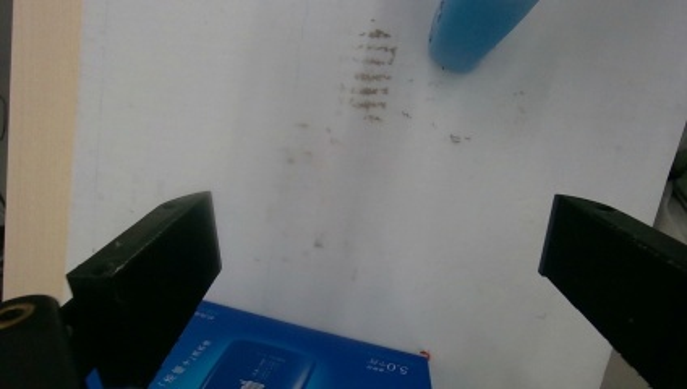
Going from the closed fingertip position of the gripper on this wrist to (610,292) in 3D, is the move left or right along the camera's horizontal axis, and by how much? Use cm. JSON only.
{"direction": "right", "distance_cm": 4.6}

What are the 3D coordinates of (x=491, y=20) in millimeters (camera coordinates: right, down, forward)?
(80, -95, 190)

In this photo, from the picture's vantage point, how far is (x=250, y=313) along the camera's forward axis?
32.3 centimetres

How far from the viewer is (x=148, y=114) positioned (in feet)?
1.03

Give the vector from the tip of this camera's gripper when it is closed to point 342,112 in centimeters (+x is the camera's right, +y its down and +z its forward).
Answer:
(-1.1, -7.5, 17.7)

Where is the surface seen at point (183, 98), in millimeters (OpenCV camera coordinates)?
(-140, -85, 307)

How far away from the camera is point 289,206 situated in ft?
1.01

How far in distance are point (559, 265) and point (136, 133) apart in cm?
34.1

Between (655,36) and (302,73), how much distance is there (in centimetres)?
26.5

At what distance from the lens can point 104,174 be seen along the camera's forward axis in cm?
32.7

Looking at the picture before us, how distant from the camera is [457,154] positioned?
0.930 ft

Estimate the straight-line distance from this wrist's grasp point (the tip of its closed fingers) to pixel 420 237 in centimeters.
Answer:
19.2

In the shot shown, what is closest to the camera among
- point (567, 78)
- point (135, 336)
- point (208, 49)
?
point (135, 336)

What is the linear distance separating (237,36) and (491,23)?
0.20 metres

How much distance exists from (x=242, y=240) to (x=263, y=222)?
2.6cm

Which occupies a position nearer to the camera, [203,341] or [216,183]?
[203,341]

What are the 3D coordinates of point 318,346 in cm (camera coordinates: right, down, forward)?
(-2.1, 12.7, 29.5)

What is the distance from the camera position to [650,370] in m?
0.06

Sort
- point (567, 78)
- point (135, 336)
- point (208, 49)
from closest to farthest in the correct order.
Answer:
point (135, 336), point (567, 78), point (208, 49)

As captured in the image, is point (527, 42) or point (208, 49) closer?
point (527, 42)

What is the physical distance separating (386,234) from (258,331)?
0.14 m

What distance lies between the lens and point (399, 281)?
303 millimetres

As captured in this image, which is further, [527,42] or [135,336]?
[527,42]

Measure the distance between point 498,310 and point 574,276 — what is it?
23.9cm

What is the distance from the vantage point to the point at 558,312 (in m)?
0.29

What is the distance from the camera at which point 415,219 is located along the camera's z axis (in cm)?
29.4

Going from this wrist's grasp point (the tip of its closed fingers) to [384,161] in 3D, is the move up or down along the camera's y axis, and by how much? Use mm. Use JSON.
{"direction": "up", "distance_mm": 35}
